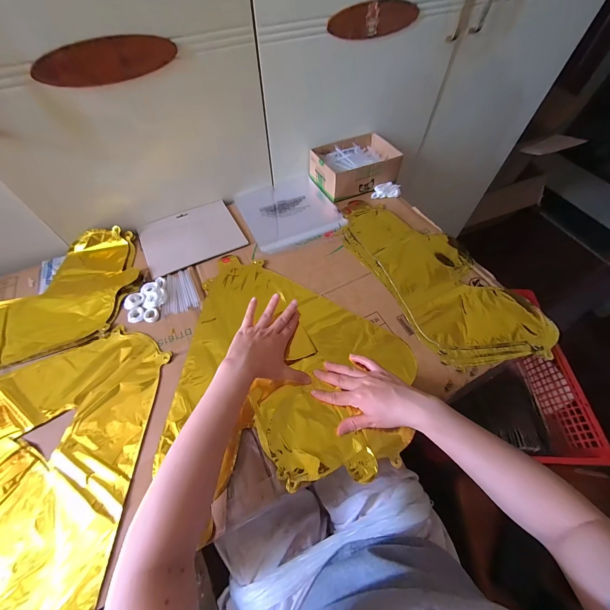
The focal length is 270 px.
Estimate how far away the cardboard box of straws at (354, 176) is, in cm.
65.4
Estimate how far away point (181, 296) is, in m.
0.49
